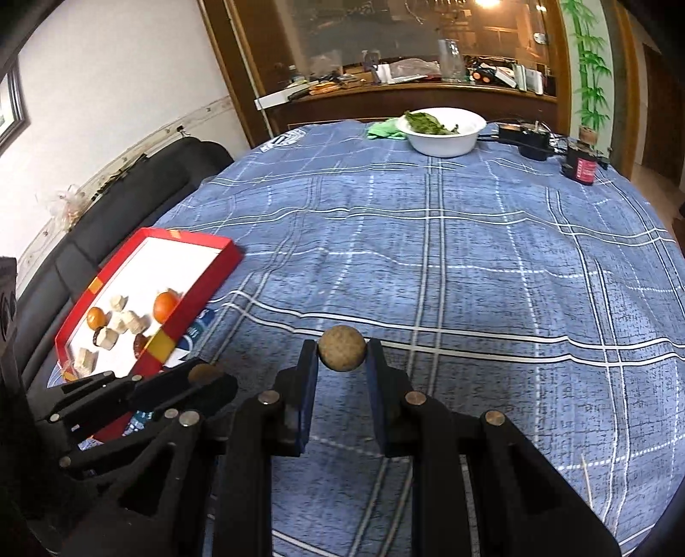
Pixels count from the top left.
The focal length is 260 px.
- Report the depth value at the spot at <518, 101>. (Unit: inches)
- 17.9 inches
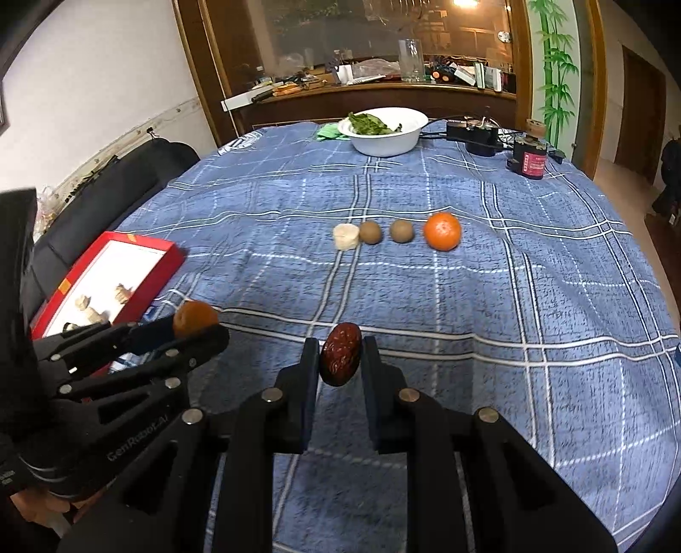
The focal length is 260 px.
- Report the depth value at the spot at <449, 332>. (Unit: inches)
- 6.2 inches
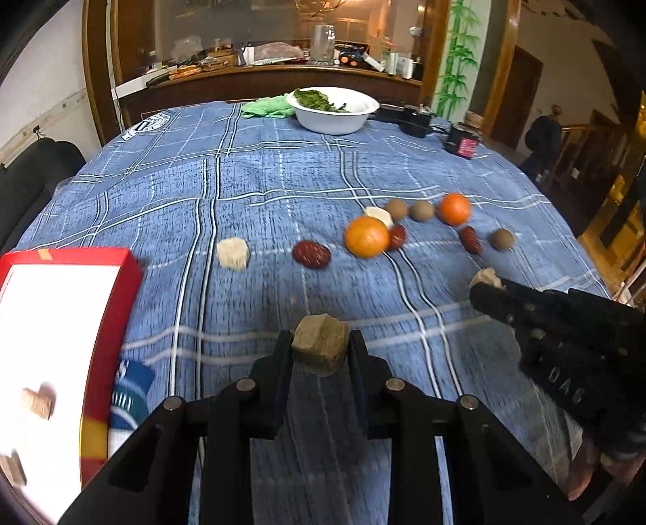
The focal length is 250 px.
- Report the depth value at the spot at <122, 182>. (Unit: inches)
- 9.0 inches
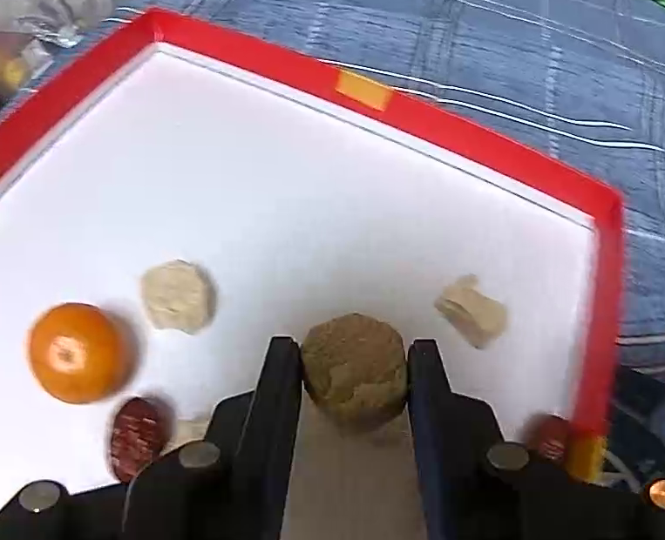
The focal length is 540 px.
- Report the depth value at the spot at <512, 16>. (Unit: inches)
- 14.0 inches
